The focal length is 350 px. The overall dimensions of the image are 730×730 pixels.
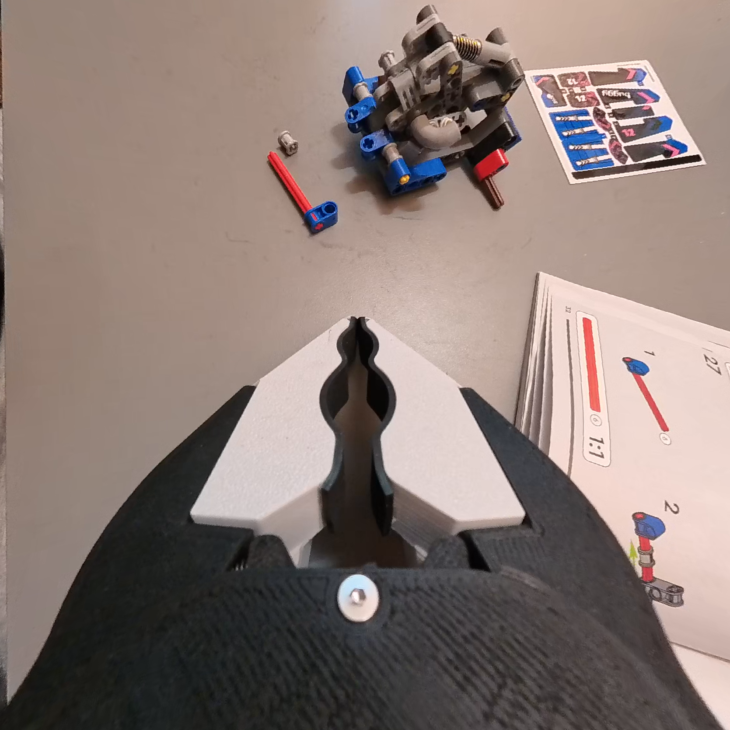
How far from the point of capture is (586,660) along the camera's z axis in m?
0.046

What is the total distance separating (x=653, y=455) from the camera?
13.3 cm

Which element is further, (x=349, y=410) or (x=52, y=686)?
(x=349, y=410)

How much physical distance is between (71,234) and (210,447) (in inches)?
5.64

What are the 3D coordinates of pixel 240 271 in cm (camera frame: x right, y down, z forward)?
(-5.6, -4.3, 15.6)

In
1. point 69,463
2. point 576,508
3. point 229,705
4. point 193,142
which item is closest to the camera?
point 229,705

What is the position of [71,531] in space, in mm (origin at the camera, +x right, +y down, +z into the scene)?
(-105, 59, 126)

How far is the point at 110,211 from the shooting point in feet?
0.511

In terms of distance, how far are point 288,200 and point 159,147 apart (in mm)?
69

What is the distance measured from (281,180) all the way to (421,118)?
0.231ft

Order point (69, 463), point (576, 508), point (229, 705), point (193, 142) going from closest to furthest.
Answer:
1. point (229, 705)
2. point (576, 508)
3. point (69, 463)
4. point (193, 142)

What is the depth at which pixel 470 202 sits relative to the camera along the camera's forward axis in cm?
17.7

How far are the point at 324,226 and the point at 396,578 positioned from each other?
5.84 inches

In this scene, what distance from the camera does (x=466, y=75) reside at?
0.150 m

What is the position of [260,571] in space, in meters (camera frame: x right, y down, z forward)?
(-0.016, 0.030, 0.053)

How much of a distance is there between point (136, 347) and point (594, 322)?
0.199 meters

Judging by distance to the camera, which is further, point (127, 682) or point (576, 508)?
point (576, 508)

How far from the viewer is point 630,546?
4.84 inches

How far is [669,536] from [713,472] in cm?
3.3

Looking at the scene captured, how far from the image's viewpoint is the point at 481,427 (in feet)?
0.275

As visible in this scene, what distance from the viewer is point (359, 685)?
0.143ft

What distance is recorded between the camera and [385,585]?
5.2cm

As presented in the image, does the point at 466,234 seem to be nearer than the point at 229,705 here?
No
